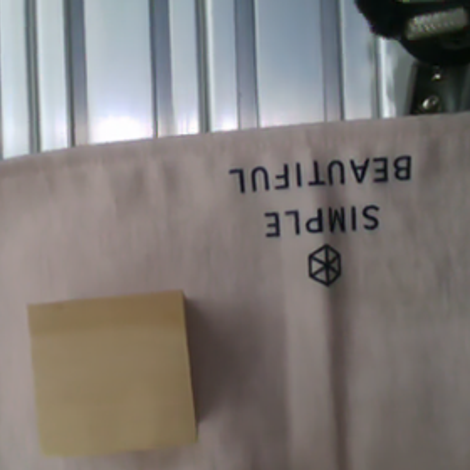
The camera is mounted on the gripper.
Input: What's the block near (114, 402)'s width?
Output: About 6.0 centimetres.
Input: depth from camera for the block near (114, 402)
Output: About 28.8 centimetres.
